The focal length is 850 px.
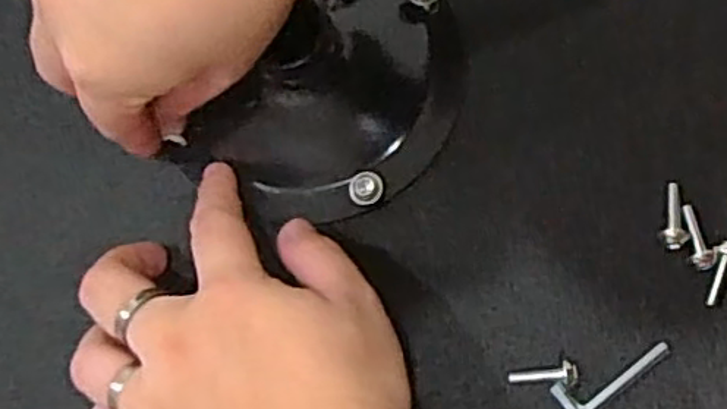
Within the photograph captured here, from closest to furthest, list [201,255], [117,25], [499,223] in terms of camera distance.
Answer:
[117,25]
[201,255]
[499,223]

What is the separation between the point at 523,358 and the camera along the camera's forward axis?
314mm

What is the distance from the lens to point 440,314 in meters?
0.323

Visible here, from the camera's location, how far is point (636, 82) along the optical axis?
332mm

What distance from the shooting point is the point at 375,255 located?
0.332m

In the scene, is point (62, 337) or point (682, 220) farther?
point (62, 337)

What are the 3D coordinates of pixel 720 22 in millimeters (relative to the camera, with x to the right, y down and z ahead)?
(146, -75, 331)

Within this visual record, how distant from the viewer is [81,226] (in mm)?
352

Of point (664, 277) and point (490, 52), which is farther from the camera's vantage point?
point (490, 52)

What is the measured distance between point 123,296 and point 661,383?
19.1 centimetres

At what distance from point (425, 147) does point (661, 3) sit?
0.116m

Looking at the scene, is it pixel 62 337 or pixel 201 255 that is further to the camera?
pixel 62 337

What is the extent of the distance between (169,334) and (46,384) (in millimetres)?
93

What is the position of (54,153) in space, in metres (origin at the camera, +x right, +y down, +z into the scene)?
(-0.124, -0.021, 0.364)

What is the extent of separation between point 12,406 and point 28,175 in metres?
0.091

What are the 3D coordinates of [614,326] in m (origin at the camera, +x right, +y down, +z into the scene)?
(0.095, 0.046, 0.310)

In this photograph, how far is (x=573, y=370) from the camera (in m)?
0.304

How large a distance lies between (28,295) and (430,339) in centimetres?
15.7

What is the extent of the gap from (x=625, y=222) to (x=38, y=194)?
9.21 inches

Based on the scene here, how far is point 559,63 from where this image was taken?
1.116 feet

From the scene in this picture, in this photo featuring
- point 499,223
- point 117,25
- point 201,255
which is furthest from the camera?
point 499,223

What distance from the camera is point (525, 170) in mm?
330

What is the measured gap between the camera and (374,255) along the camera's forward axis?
13.05 inches
